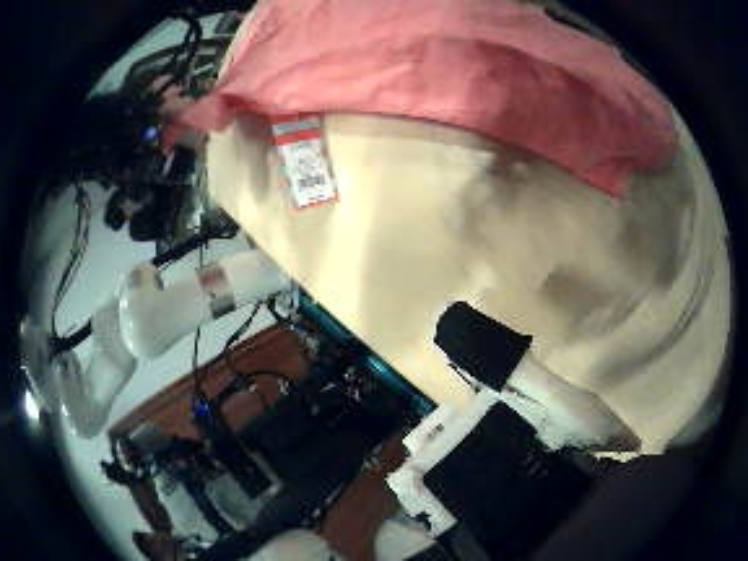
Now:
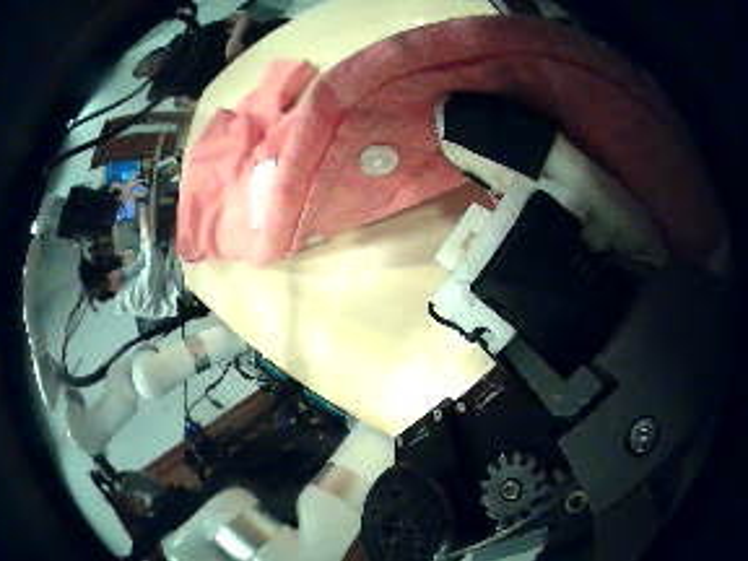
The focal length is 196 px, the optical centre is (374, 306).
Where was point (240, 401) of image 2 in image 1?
[262, 329]
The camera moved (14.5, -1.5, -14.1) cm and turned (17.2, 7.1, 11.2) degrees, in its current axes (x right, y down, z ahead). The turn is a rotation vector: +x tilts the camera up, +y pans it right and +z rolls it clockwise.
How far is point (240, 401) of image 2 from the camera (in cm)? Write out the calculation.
Match in image 1: (262, 329)
Lens distortion: too large to triangulate
Depth by eye ≈ 140.2 cm
